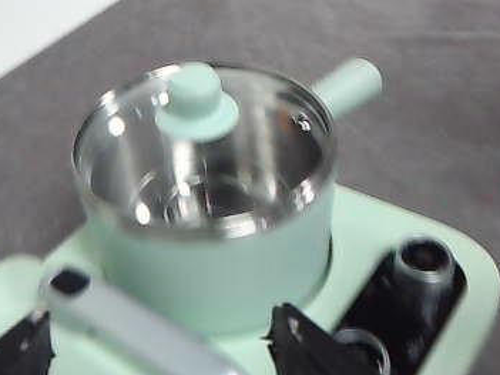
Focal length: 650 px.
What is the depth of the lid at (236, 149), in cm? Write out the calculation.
True size: about 15.3 cm
Edges: (74, 149), (334, 149)
Apparent size = 334 - 74 = 260 px
Distance from the camera = focal length * true size / apparent size = 650 * 15.3 / 260 = 38.2 cm
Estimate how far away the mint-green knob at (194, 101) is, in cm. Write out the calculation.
True size: about 4.2 cm
Edges: (167, 92), (237, 117)
Apparent size = sqrt((237 - 167)^2 + (117 - 92)^2) = 74 px
Distance from the camera = focal length * true size / apparent size = 650 * 4.2 / 74 = 36.9 cm
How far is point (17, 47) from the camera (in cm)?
78.8
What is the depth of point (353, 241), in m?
0.428
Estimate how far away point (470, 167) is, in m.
0.546
